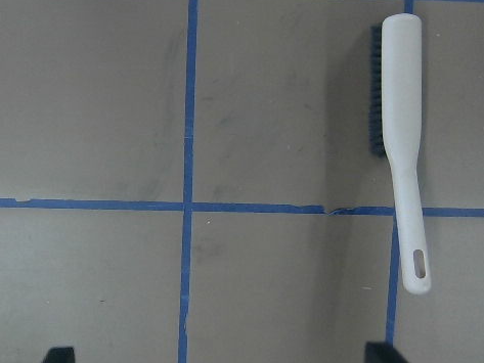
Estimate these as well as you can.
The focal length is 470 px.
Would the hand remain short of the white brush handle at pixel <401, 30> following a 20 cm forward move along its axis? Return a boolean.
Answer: true
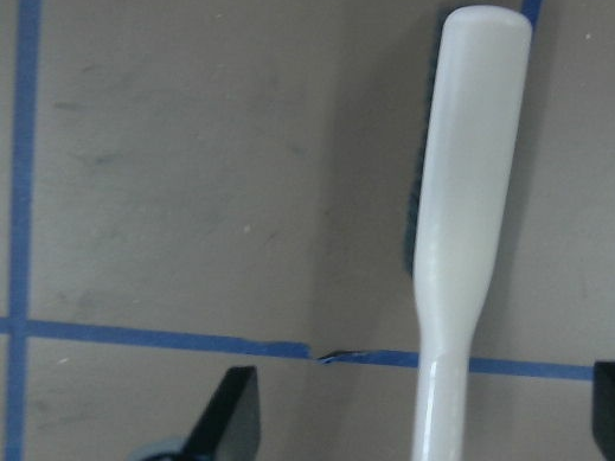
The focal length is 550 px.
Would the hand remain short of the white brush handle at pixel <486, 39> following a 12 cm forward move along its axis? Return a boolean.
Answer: false
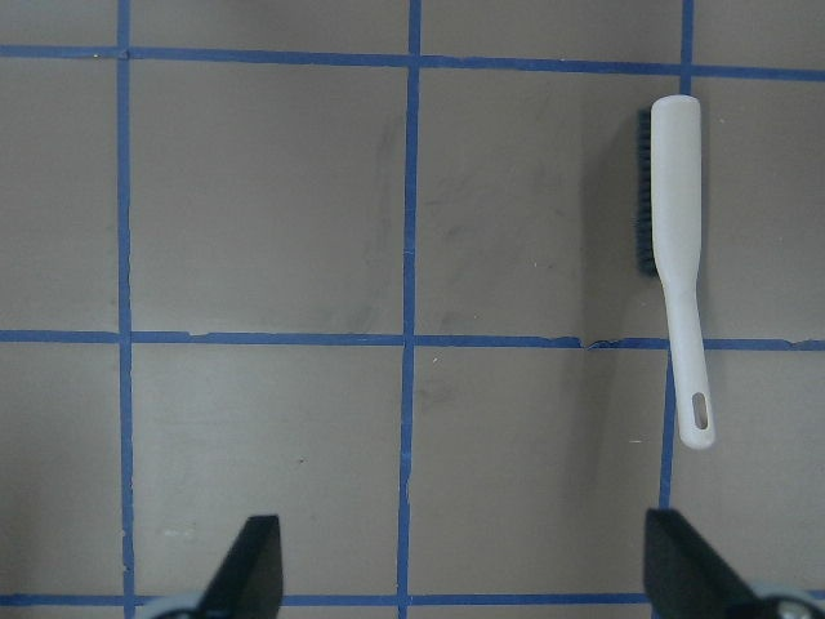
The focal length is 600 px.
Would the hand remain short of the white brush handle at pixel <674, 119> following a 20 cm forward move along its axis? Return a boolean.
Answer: true
